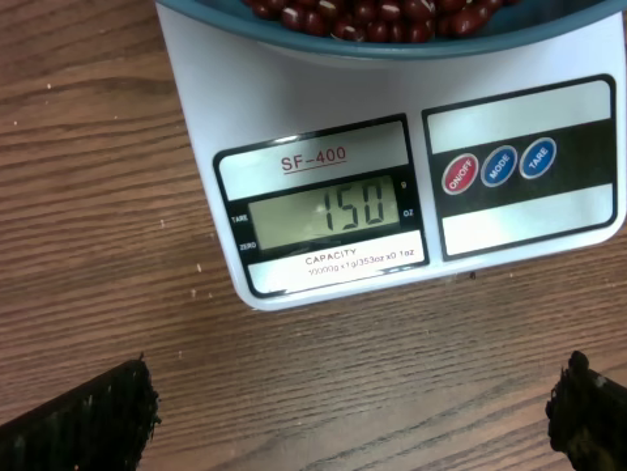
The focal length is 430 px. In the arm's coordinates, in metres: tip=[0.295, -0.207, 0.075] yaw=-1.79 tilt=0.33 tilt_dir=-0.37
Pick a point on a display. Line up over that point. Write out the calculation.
Display: at (337, 209)
Going straight down, the gripper lands at: (352, 300)
Error right in the picture ≈ -0.005 m
Error up in the picture ≈ 0.035 m
Picture right, in the arm's axes = (cos(yaw), sin(yaw)) = (cos(-1.79), sin(-1.79)) = (-0.217, -0.976)
Picture up, in the arm's axes = (-sin(yaw), cos(yaw)) = (0.976, -0.217)
Move = error right * picture right + error up * picture up = -0.005 * (-0.217, -0.976) + 0.035 * (0.976, -0.217) = (0.035, -0.003) m
Target = tip + move = (0.295, -0.207) + (0.035, -0.003) = (0.330, -0.210) m
Distance to move = sqrt(0.035^2 + (-0.003)^2) = 0.035 m
Already lined up (within 0.02 m)? 0.035 >= 0.02, so no
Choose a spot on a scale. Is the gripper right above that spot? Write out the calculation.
Scale: at (397, 174)
Going straight down, the gripper lands at: (352, 300)
Error right in the picture ≈ 0.016 m
Error up in the picture ≈ 0.048 m
Picture right, in the arm's axes = (cos(yaw), sin(yaw)) = (cos(-1.79), sin(-1.79)) = (-0.217, -0.976)
Picture up, in the arm's axes = (-sin(yaw), cos(yaw)) = (0.976, -0.217)
Move = error right * picture right + error up * picture up = 0.016 * (-0.217, -0.976) + 0.048 * (0.976, -0.217) = (0.043, -0.026) m
Target = tip + move = (0.295, -0.207) + (0.043, -0.026) = (0.338, -0.233) m
Distance to move = sqrt(0.043^2 + (-0.026)^2) = 0.050 m
Lined up (within 0.02 m)? 0.050 >= 0.02, so no
